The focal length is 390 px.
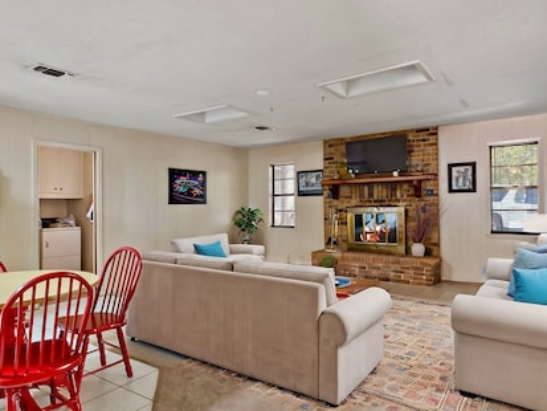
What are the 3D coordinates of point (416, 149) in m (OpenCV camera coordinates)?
(2.28, -0.91, 6.36)

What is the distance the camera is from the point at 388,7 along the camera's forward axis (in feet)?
7.56

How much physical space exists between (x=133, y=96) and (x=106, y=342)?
2480 mm

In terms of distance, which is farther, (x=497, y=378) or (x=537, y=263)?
(x=537, y=263)

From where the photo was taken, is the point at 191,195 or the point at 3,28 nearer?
the point at 3,28

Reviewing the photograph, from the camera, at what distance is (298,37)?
2705 millimetres

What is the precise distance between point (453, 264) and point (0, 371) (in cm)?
594

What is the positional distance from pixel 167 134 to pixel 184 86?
2.71 meters

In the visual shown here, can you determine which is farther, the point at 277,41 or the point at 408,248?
the point at 408,248

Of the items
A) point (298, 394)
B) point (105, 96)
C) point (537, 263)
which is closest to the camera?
point (298, 394)

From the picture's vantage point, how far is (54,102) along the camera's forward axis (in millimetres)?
4229

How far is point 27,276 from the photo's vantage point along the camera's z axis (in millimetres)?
2794

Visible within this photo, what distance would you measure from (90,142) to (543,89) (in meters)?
5.47

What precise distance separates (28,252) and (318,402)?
3909mm

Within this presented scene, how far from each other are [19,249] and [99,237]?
1.09 metres

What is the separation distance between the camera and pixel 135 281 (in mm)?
2849

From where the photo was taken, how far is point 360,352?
8.89 ft

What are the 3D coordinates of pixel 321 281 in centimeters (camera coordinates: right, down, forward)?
(30, 49, 255)

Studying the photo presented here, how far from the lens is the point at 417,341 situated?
3.61 meters

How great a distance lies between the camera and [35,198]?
182 inches

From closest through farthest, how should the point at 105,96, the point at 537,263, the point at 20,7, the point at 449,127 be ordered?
the point at 20,7
the point at 537,263
the point at 105,96
the point at 449,127

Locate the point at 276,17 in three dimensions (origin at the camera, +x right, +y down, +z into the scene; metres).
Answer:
(0.01, -1.16, 2.40)

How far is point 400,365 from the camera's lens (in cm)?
309
